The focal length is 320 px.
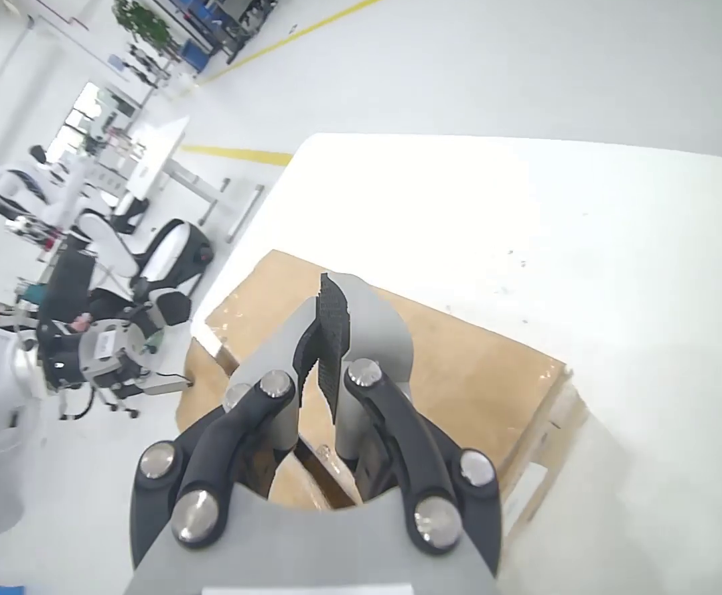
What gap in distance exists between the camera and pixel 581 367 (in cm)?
29.3

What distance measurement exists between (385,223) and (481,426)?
1.262 feet

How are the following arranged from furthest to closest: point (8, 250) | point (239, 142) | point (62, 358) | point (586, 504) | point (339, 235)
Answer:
point (8, 250)
point (239, 142)
point (339, 235)
point (62, 358)
point (586, 504)

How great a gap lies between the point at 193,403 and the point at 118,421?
2.584 meters

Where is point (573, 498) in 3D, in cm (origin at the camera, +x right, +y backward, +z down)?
(17.0, -26.1, 16.1)

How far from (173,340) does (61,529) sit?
1.722 metres

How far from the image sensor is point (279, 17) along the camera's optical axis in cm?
373.2

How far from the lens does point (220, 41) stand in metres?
4.255

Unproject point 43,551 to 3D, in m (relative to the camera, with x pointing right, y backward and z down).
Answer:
(-2.496, -2.055, 2.029)

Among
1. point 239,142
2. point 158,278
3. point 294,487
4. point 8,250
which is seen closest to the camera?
point 294,487

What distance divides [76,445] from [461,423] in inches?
141.88

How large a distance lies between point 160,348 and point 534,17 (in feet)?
9.341

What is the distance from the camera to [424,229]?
1.497 feet

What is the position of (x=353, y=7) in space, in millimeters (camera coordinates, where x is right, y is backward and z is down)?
(-50, -2445, -2289)

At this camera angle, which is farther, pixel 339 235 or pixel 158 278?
pixel 158 278

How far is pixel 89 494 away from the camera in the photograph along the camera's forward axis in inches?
78.35

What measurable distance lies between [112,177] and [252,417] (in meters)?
4.826

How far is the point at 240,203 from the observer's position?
229.4cm

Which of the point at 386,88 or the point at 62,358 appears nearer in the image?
the point at 62,358

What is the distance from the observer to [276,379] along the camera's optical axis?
0.083 metres

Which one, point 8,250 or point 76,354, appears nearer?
point 76,354

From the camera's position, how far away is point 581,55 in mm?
1113

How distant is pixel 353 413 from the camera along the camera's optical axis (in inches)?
3.35
